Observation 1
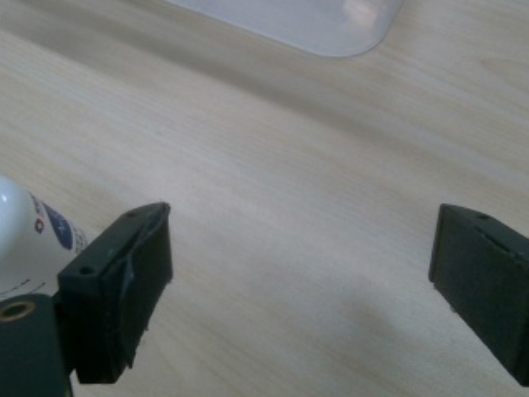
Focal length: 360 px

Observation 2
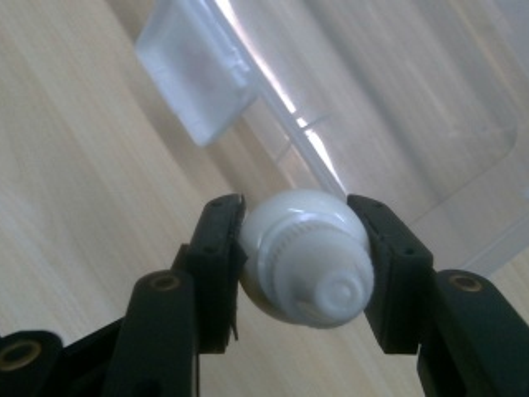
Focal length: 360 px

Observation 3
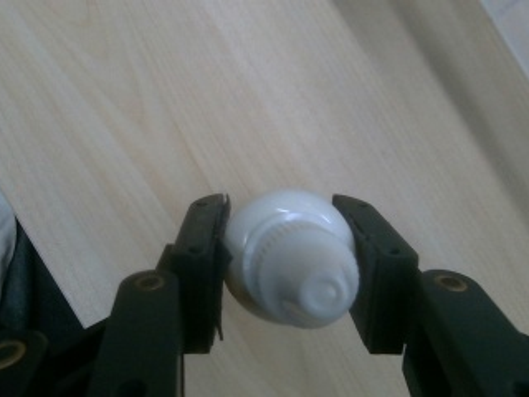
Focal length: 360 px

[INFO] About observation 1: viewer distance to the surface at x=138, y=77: 17.4 cm
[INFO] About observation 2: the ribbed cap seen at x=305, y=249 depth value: 7.4 cm
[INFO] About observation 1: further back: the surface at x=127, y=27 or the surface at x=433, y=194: the surface at x=127, y=27
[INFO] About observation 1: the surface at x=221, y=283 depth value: 13.4 cm
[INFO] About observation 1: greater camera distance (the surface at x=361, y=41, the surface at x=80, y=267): the surface at x=361, y=41
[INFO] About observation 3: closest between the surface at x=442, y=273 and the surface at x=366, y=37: the surface at x=442, y=273
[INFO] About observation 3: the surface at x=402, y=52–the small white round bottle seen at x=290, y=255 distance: 12.6 cm
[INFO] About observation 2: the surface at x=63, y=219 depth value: 23.9 cm
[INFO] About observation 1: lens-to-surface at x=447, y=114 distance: 15.9 cm
